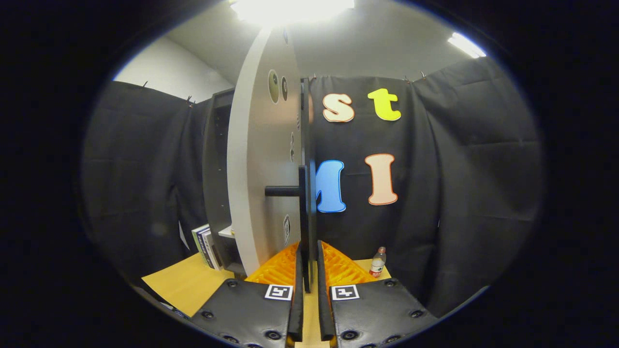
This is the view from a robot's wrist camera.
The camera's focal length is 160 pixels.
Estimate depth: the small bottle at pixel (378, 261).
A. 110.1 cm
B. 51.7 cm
B
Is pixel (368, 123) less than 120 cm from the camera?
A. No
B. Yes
B
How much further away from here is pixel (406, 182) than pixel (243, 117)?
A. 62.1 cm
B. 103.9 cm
A
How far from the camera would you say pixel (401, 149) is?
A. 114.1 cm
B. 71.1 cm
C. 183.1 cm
B
